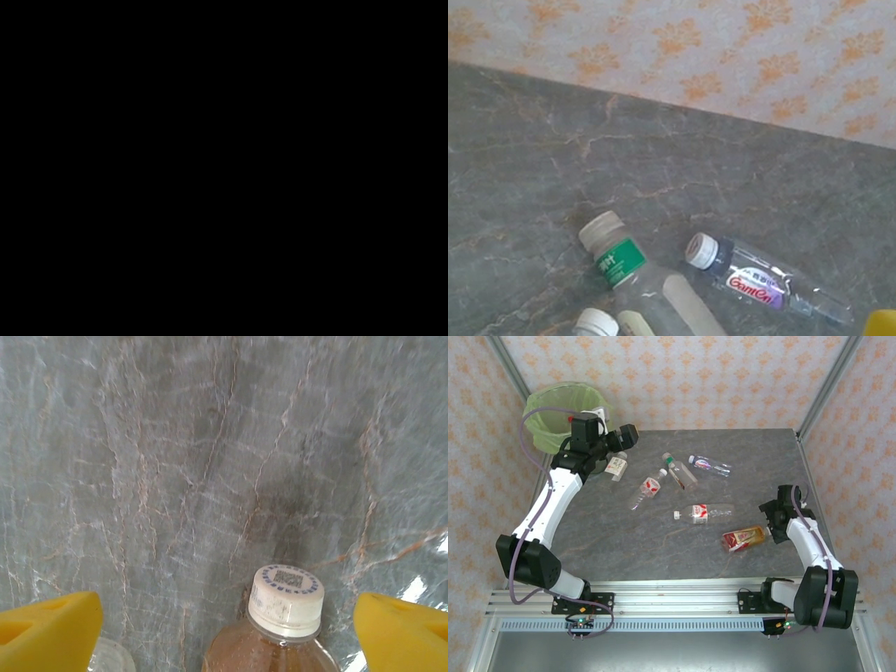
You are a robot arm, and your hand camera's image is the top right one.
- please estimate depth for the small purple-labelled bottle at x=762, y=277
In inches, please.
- 17.8 in
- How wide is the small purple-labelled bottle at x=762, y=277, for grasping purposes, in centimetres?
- 3.7 cm
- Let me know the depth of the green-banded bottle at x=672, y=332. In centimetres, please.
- 38.0 cm
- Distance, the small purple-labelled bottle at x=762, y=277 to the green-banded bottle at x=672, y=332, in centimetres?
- 12.1 cm
